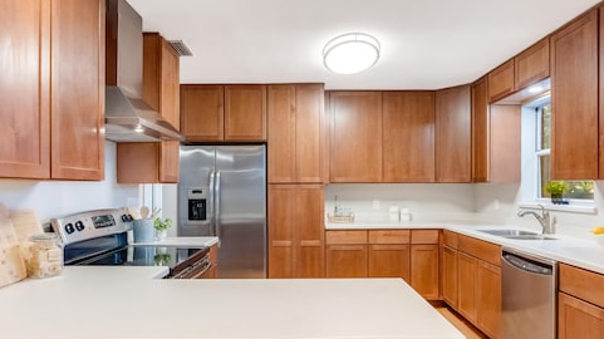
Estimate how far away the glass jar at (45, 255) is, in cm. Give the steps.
Endpoints: (45, 232), (45, 278)
True span ≈ 19.2 cm
Span in the image = 278 - 232 = 46 px
Focal length ≈ 380 px
Depth = focal length * true span / span in the image = 380 * 19.2 / 46 = 158.6 cm
